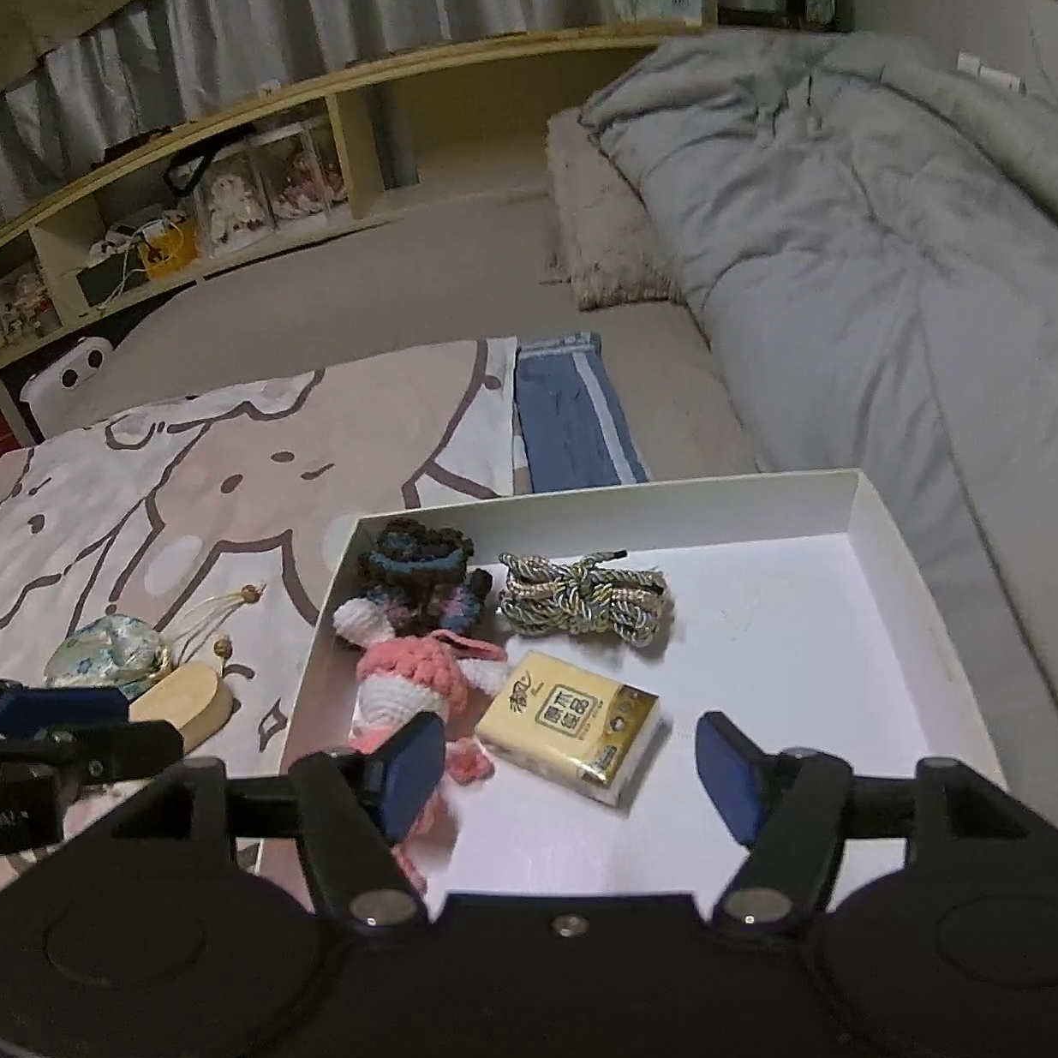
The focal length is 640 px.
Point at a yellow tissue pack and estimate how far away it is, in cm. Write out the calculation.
Position in the image: (571, 726)
Endpoints: (496, 695), (646, 757)
Apparent span = √((646 − 496)² + (757 − 695)²) = 162 px
Real span ≈ 7.8 cm
Depth = focal length × real span ÷ apparent span = 640 × 7.8 ÷ 162 = 30.8 cm
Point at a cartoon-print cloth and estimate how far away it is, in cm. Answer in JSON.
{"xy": [160, 487], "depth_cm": 51.7}
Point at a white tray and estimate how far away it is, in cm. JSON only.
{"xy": [797, 643], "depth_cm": 34.0}
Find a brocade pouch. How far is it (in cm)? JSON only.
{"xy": [104, 654], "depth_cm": 33.1}
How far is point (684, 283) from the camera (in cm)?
58.6
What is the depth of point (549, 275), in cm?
77.8
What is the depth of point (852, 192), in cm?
49.8
